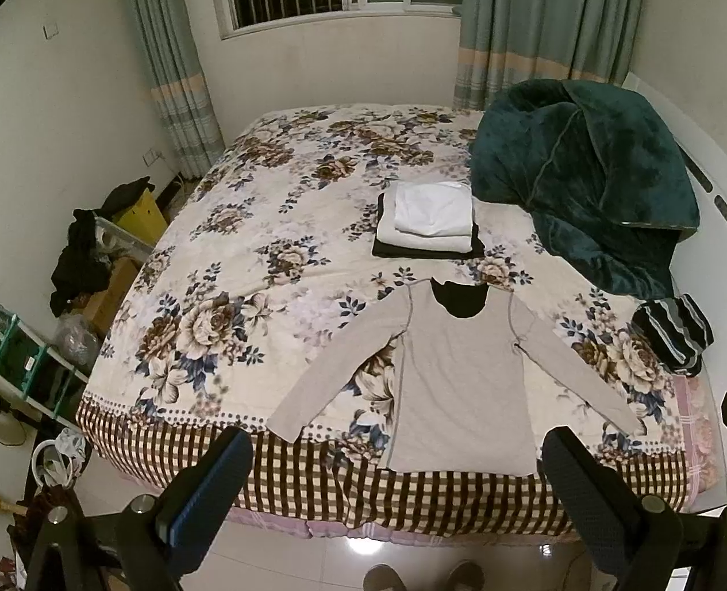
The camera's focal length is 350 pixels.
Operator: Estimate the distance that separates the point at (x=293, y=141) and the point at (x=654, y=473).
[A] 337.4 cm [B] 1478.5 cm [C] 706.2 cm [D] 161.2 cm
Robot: D
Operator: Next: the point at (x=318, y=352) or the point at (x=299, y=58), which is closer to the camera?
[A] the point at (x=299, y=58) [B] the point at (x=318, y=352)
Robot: B
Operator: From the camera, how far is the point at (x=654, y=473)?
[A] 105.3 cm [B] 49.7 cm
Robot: B
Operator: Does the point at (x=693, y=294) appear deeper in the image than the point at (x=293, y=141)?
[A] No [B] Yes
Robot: A
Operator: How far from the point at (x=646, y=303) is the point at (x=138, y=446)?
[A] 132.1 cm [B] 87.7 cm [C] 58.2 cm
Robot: A
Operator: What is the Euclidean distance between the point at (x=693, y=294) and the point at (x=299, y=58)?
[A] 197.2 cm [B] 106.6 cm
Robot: A
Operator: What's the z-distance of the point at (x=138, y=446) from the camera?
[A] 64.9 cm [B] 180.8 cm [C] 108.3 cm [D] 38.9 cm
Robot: A
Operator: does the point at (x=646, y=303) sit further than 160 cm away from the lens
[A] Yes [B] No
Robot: B
